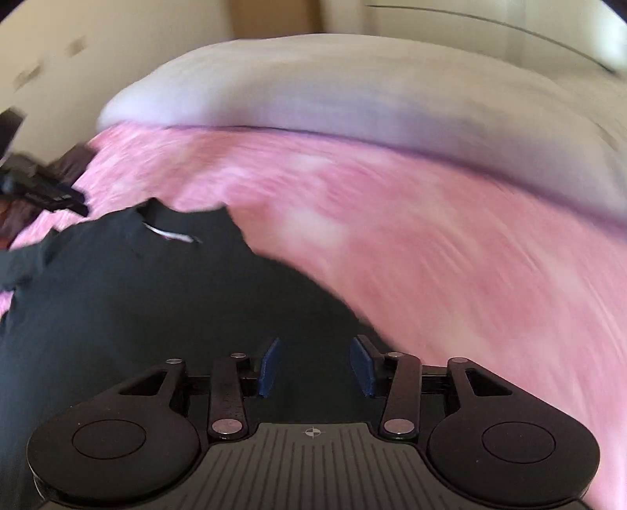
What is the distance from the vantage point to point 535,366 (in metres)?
0.231

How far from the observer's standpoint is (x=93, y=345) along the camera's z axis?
0.931ft

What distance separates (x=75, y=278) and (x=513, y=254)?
0.657 meters

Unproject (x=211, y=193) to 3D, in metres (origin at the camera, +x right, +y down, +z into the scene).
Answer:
(-0.174, -0.131, 0.448)

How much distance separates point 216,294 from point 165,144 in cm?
52.9

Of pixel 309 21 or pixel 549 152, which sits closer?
pixel 549 152

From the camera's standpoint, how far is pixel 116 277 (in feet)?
1.158

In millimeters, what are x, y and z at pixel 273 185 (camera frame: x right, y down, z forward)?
(-68, -138, 440)

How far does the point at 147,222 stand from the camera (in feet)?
1.377

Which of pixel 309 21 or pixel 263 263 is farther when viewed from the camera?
pixel 309 21

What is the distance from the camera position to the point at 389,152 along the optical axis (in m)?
0.449

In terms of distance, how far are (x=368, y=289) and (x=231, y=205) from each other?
245 millimetres

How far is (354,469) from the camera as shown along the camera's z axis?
0.149 feet

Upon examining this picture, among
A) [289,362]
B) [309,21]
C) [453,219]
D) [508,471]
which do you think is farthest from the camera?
[309,21]

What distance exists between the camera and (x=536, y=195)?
332 millimetres

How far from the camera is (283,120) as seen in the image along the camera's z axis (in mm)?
493

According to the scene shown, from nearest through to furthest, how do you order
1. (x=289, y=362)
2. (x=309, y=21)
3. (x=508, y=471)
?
(x=508, y=471)
(x=289, y=362)
(x=309, y=21)

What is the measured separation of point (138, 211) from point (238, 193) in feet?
0.632

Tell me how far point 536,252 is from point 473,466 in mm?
385

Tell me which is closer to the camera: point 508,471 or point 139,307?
point 508,471

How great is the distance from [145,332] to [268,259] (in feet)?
0.565

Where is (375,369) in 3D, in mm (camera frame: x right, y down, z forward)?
(21, 34, 99)

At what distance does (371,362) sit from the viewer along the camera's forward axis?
0.337 ft
